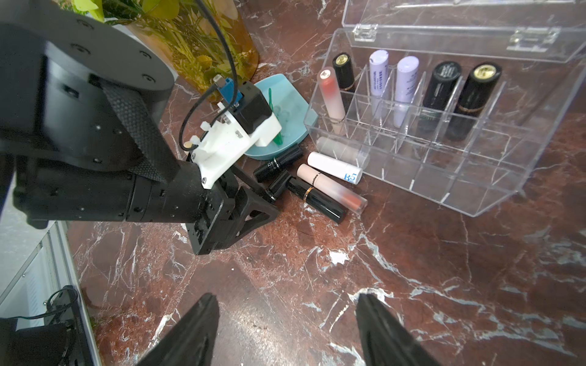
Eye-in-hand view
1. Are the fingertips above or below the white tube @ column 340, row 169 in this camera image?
below
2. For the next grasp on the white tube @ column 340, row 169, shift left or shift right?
right
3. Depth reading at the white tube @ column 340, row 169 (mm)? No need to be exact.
245
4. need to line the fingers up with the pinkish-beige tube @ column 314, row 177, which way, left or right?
right
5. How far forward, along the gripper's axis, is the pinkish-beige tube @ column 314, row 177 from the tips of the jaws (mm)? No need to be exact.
169
